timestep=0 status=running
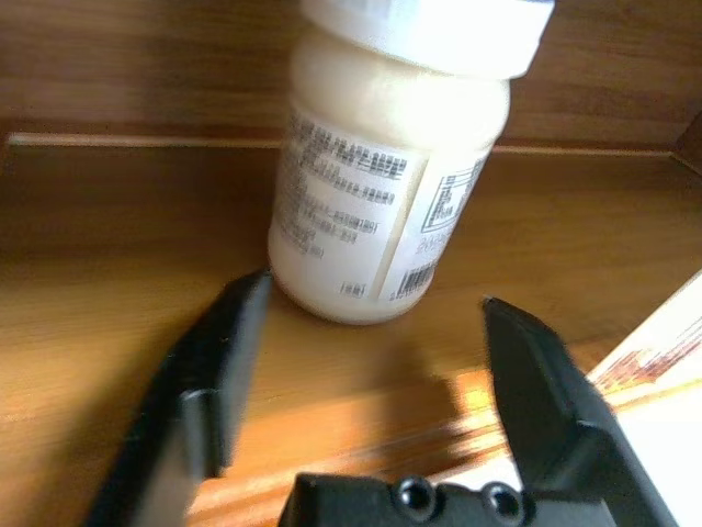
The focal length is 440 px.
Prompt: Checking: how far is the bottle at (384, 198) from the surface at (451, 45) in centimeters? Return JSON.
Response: {"answer_cm": 3.4}

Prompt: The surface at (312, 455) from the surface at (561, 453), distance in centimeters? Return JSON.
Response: {"answer_cm": 5.2}

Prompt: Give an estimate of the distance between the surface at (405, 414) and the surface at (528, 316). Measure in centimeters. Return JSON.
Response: {"answer_cm": 3.9}

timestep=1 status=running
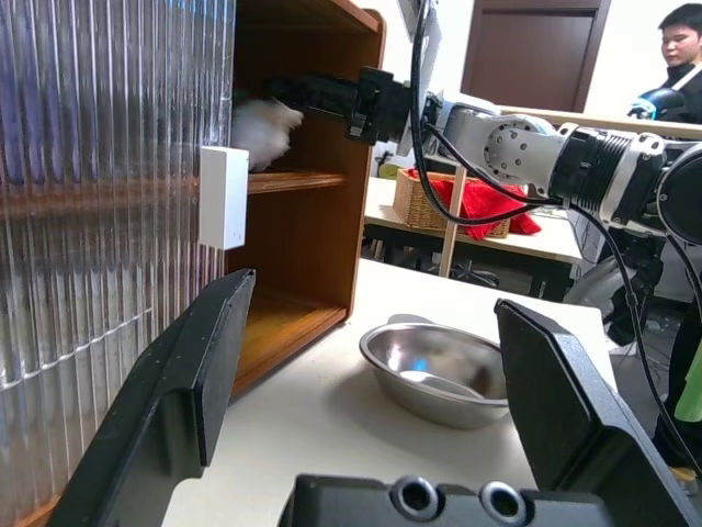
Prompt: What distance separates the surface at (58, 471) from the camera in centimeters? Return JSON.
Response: {"answer_cm": 20.9}

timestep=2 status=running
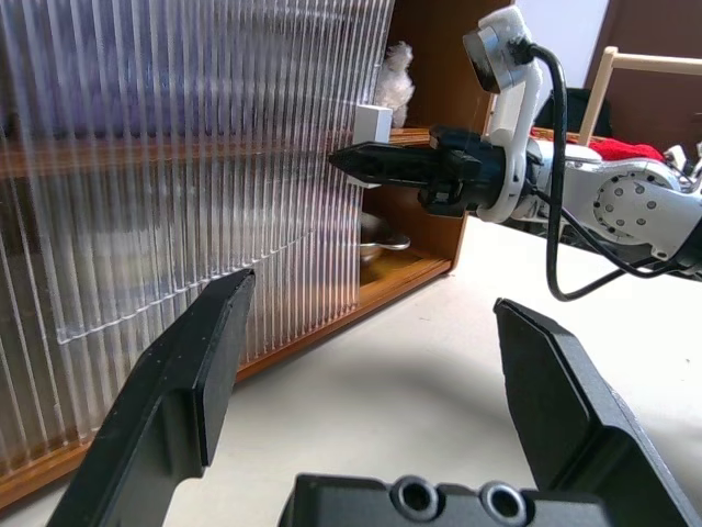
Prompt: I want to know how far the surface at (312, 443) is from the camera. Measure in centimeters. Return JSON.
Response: {"answer_cm": 26.4}

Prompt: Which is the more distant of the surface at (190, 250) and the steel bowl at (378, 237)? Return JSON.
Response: {"answer": "steel bowl at (378, 237)"}

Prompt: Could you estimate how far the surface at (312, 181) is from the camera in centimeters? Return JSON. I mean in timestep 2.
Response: {"answer_cm": 29.3}

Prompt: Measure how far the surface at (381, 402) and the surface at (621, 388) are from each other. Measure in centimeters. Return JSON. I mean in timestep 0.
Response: {"answer_cm": 7.8}

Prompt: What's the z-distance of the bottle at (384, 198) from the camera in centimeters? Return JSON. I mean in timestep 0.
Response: {"answer_cm": 10.0}

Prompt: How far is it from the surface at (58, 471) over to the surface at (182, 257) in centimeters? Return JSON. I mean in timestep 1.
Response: {"answer_cm": 12.4}

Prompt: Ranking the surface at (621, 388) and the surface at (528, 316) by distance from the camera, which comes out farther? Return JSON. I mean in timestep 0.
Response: {"answer": "surface at (621, 388)"}

